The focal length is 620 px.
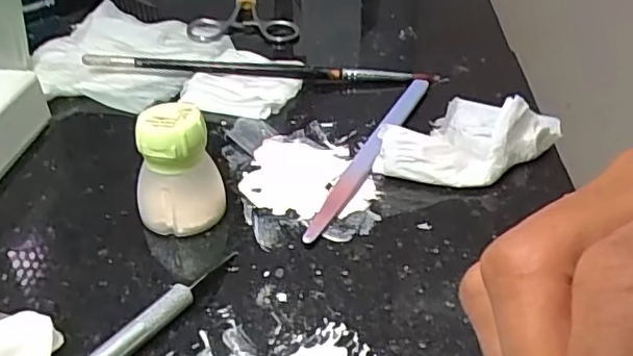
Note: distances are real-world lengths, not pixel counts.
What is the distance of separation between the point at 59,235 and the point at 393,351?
132 millimetres

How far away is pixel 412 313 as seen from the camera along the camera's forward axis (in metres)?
0.202

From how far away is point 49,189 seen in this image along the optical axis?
25.7cm

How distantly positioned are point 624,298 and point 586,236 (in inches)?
0.92

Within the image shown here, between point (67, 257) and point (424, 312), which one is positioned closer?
point (424, 312)

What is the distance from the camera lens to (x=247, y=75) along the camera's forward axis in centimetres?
33.2

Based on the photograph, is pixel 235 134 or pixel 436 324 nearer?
pixel 436 324

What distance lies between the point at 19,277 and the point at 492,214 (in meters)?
0.176

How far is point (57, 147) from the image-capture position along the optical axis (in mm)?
287

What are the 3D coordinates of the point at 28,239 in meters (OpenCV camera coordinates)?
(-0.108, 0.023, 0.230)

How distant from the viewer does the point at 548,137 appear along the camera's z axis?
27.2 cm

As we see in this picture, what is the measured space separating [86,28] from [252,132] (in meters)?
0.146

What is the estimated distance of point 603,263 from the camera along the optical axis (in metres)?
0.109

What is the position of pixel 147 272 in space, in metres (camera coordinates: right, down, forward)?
(-0.060, 0.033, 0.218)

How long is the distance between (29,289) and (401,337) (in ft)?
0.416

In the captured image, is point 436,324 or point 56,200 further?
point 56,200

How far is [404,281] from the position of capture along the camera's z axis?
8.43 inches

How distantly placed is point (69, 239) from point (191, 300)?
6.2 centimetres

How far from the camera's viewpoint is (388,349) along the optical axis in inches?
7.47

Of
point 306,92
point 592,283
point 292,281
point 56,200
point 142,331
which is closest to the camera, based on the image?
point 592,283

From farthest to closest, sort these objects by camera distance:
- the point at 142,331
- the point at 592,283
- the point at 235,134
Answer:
the point at 235,134, the point at 142,331, the point at 592,283

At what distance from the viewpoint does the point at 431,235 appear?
23.3 centimetres

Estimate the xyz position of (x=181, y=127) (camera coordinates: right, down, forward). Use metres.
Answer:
(-0.047, -0.018, 0.216)
